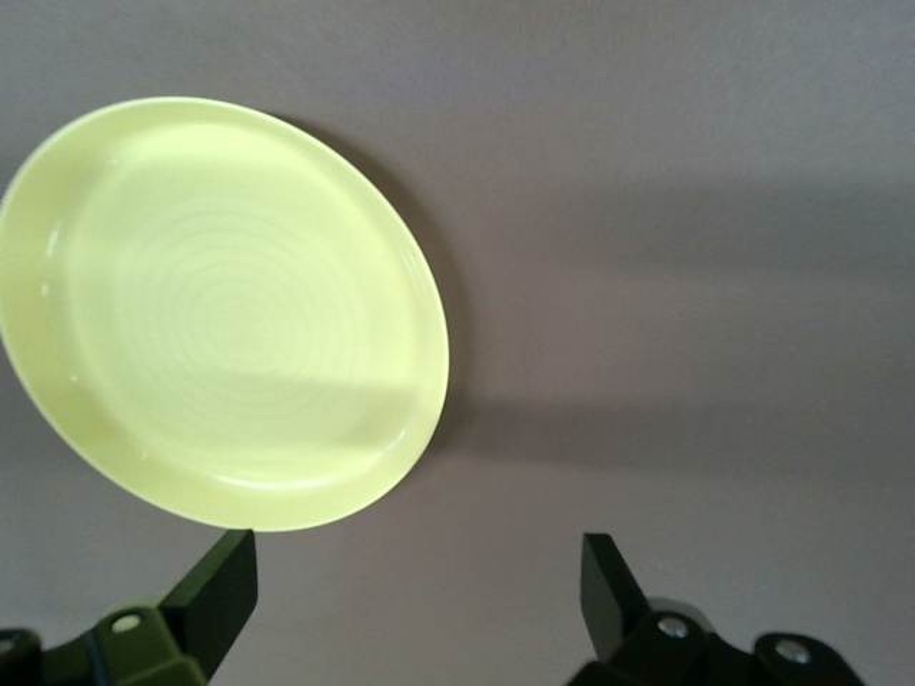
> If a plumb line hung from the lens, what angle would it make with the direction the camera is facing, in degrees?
23
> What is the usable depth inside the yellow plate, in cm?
1.4
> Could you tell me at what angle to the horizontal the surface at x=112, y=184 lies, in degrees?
8
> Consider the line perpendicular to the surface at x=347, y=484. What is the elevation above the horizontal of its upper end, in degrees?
70
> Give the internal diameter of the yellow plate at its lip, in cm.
17.3
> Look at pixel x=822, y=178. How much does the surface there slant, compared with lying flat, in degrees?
0
